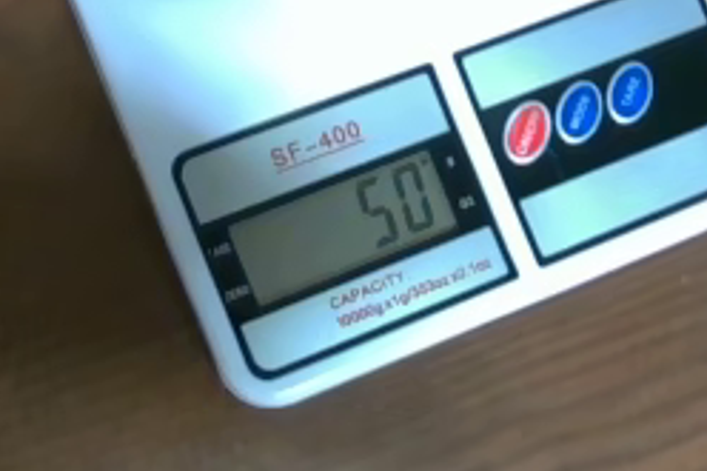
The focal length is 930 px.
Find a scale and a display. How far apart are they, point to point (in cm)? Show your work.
Scale: pixel (449, 115), depth ≈ 22.1 cm
Display: pixel (377, 212), depth ≈ 21.7 cm
Gap in the image plane ≈ 2.9 cm
Depth gap = 22.1 − 21.7 = 0.4 cm
Total distance = √(gap in the image plane² + depth gap²) = √(2.9² + 0.4²) = 2.9 cm
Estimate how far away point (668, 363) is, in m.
0.232
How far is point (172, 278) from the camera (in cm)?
22.8
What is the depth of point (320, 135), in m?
0.217
